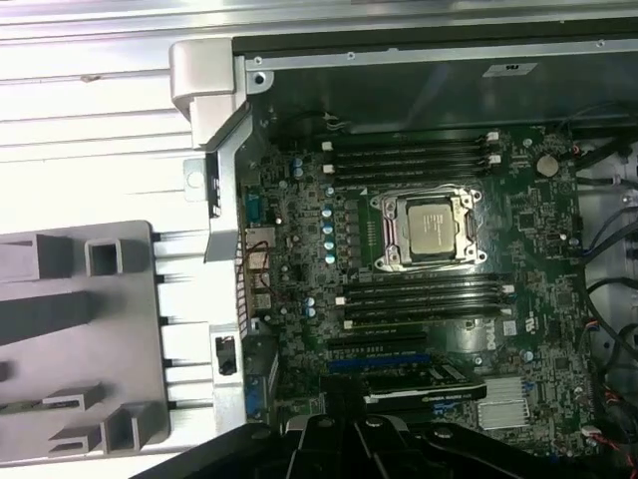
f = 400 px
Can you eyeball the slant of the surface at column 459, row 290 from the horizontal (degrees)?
1°
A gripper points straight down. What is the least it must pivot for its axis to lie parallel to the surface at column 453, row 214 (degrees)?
81°
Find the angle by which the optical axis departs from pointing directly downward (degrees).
4°
